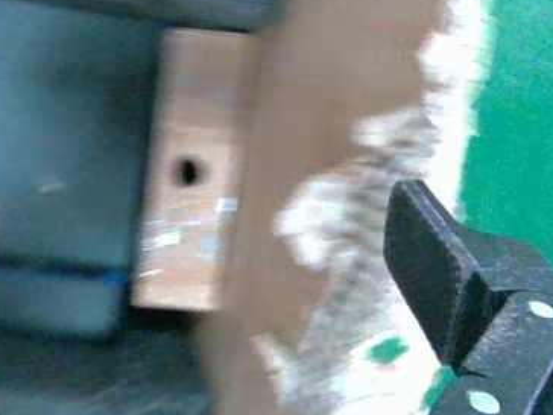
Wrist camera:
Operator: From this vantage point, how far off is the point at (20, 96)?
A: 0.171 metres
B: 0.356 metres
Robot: B
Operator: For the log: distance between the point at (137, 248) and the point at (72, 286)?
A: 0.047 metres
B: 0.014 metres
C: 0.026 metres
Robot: A
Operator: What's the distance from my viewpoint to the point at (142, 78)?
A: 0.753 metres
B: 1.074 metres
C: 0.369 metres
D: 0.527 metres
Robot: C
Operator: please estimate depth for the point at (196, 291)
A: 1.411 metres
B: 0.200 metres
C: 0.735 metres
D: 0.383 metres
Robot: D
